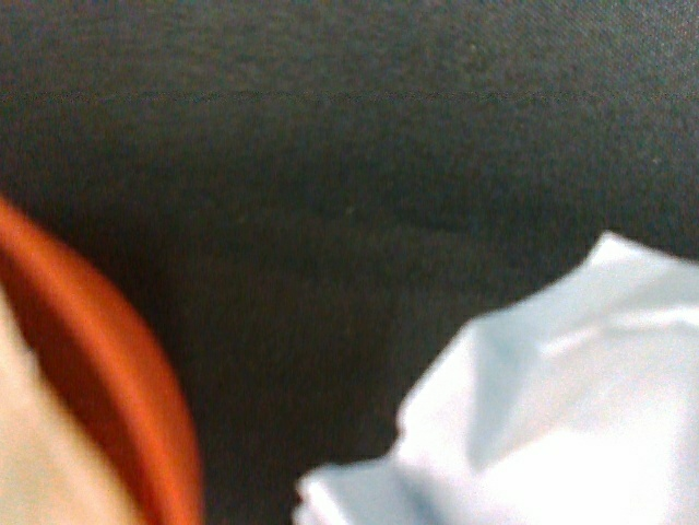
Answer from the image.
Q1. The spot at pixel (457,243): less than 8 cm from camera? True or false?
A1. False

Q2. How far off is the spot at pixel (423,20) from whoever took this picture?
A2. 10.5 cm

Q3. What distance is the spot at pixel (247,111) from the camera at?
A3. 10.6 cm

Q4. What distance separates the spot at pixel (624,205) from the camera?
A4. 10.5 cm

Q5. From the camera, how far is the spot at pixel (427,217)?
A5. 10.6 cm

Q6. Report the depth value at the spot at pixel (241,378).
A6. 10.7 cm

